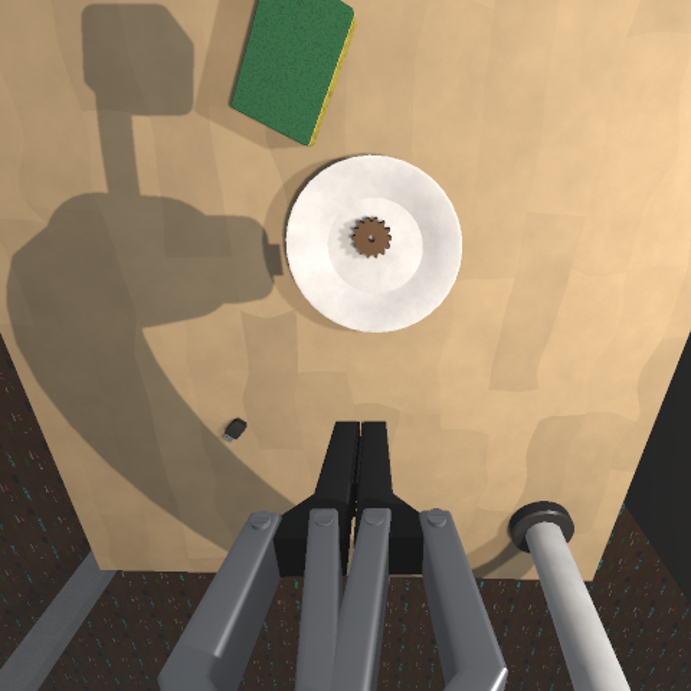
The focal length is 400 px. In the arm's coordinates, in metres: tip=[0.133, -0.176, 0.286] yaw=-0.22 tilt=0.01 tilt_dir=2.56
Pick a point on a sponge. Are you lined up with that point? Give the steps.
Sponge: pixel (294, 64)
Going straight down, the gripper lands at: (382, 252)
Error right in the picture ≈ -0.068 m
Error up in the picture ≈ 0.153 m
Picture right, in the arm's axes = (cos(yaw), sin(yaw)) = (cos(-0.22), sin(-0.22)) = (0.976, -0.218)
Picture up, in the arm's axes = (-sin(yaw), cos(yaw)) = (0.218, 0.976)
Move = error right × picture right + error up × picture up = -0.068 × (0.976, -0.218) + 0.153 × (0.218, 0.976) = (-0.033, 0.164) m
New position = tip + move = (0.133, -0.176) + (-0.033, 0.164) = (0.100, -0.012) m
Length of the move = √((-0.033)² + 0.164²) = 0.167 m
Lined up (within 0.02 m)? 0.167 ≥ 0.02, so no
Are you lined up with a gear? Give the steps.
Gear: pixel (367, 242)
Going straight down, the gripper lands at: (382, 252)
Error right in the picture ≈ -0.014 m
Error up in the picture ≈ 0.009 m
Picture right, in the arm's axes = (cos(yaw), sin(yaw)) = (cos(-0.22), sin(-0.22)) = (0.976, -0.218)
Picture up, in the arm's axes = (-sin(yaw), cos(yaw)) = (0.218, 0.976)
Move = error right × picture right + error up × picture up = -0.014 × (0.976, -0.218) + 0.009 × (0.218, 0.976) = (-0.012, 0.012) m
New position = tip + move = (0.133, -0.176) + (-0.012, 0.012) = (0.121, -0.164) m
Length of the move = √((-0.012)² + 0.012²) = 0.017 m
Lined up (within 0.02 m)? 0.017 < 0.02, so yes
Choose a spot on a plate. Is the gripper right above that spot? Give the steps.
Plate: pixel (395, 272)
Going straight down, the gripper lands at: (382, 252)
Error right in the picture ≈ 0.013 m
Error up in the picture ≈ -0.025 m
Picture right, in the arm's axes = (cos(yaw), sin(yaw)) = (cos(-0.22), sin(-0.22)) = (0.976, -0.218)
Picture up, in the arm's axes = (-sin(yaw), cos(yaw)) = (0.218, 0.976)
Move = error right × picture right + error up × picture up = 0.013 × (0.976, -0.218) + (-0.025) × (0.218, 0.976) = (0.007, -0.027) m
New position = tip + move = (0.133, -0.176) + (0.007, -0.027) = (0.140, -0.203) m
Length of the move = √(0.007² + (-0.027)²) = 0.028 m
Lined up (within 0.02 m)? 0.028 ≥ 0.02, so no
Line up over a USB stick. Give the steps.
USB stick: pixel (235, 429)
Going straight down, the gripper lands at: (382, 252)
Error right in the picture ≈ -0.188 m
Error up in the picture ≈ -0.223 m
Picture right, in the arm's axes = (cos(yaw), sin(yaw)) = (cos(-0.22), sin(-0.22)) = (0.976, -0.218)
Picture up, in the arm's axes = (-sin(yaw), cos(yaw)) = (0.218, 0.976)
Move = error right × picture right + error up × picture up = -0.188 × (0.976, -0.218) + (-0.223) × (0.218, 0.976) = (-0.232, -0.177) m
New position = tip + move = (0.133, -0.176) + (-0.232, -0.177) = (-0.099, -0.353) m
Length of the move = √((-0.232)² + (-0.177)²) = 0.292 m
Lined up to begin with (within 0.02 m)? 0.292 ≥ 0.02, so no
